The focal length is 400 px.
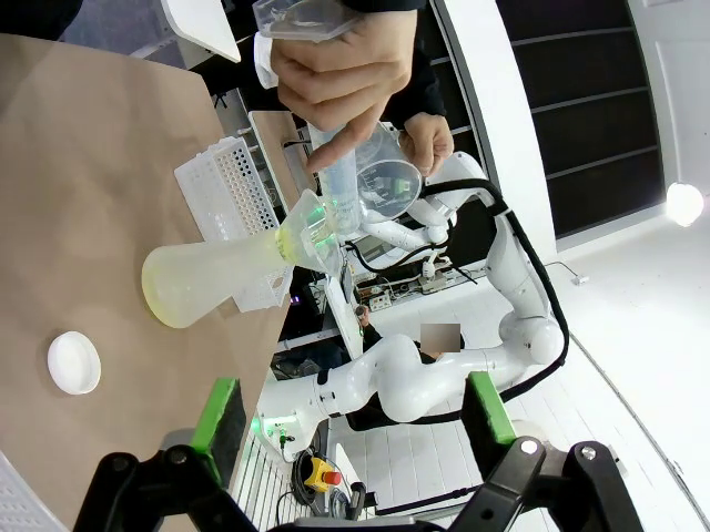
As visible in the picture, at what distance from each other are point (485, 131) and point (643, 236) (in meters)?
2.576

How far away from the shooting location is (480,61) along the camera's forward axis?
3.860m

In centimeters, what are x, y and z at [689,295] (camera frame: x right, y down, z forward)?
(344.6, 22.7, 305.2)

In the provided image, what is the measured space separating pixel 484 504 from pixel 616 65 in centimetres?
580.1

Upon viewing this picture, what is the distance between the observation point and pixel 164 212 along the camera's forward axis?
0.519 metres

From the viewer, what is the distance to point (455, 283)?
5.003m

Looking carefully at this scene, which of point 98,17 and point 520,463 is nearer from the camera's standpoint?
point 520,463

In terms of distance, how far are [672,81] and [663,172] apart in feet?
4.574

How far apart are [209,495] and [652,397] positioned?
341.7cm

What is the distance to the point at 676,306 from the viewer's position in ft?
9.948

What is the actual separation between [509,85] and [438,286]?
262.5 cm

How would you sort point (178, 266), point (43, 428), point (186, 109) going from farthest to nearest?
point (186, 109)
point (178, 266)
point (43, 428)

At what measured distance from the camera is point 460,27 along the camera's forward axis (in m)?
3.696

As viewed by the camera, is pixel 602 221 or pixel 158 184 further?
pixel 602 221

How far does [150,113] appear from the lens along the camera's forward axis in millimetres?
536

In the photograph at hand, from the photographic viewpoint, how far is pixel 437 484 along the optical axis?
260.6 cm

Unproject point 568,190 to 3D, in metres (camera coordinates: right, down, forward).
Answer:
(2.769, -1.067, 4.554)

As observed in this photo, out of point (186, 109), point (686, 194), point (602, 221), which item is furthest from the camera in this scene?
point (602, 221)

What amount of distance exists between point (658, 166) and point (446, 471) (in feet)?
16.619

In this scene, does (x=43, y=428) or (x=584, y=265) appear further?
(x=584, y=265)

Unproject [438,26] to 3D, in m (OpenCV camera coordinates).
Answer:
(0.977, -2.804, 3.872)

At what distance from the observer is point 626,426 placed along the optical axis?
2310mm

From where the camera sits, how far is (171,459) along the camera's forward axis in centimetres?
9.5
